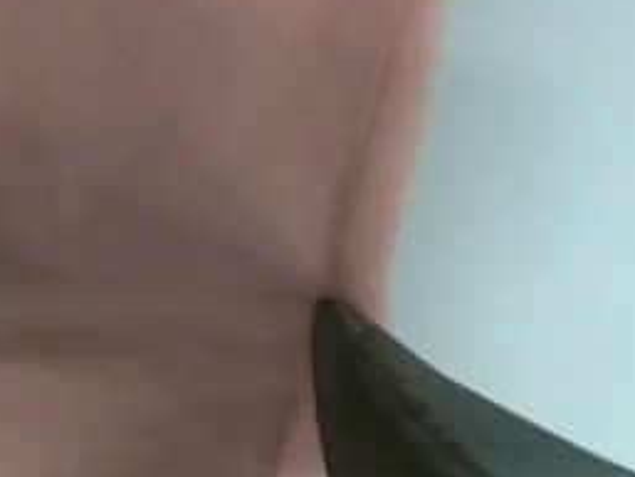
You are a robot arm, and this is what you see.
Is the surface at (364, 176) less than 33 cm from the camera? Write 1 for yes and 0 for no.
1
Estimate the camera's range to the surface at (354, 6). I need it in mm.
approximately 134 mm
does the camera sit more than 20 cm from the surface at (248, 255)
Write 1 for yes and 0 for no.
0
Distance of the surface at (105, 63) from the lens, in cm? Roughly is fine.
approximately 14 cm
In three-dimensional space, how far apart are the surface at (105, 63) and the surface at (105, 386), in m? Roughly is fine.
approximately 0.06 m
